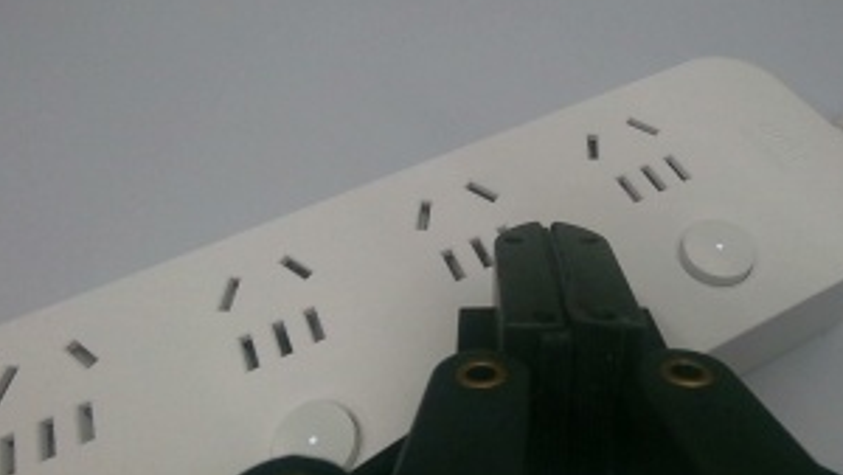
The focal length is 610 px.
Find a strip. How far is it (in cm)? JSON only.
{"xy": [349, 321], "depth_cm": 11.7}
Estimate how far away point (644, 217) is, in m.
0.129
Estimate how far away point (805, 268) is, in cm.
12.1
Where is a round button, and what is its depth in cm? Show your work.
Pixel: (717, 248)
Edge pixels: (682, 246), (754, 261)
Size in the image = sqrt((754 - 682)**2 + (261 - 246)**2) = 74 px
Physical size ~ 1.4 cm
Depth = focal length * physical size / size in the image = 610 * 1.4 / 74 = 11.5 cm
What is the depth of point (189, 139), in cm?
19.2
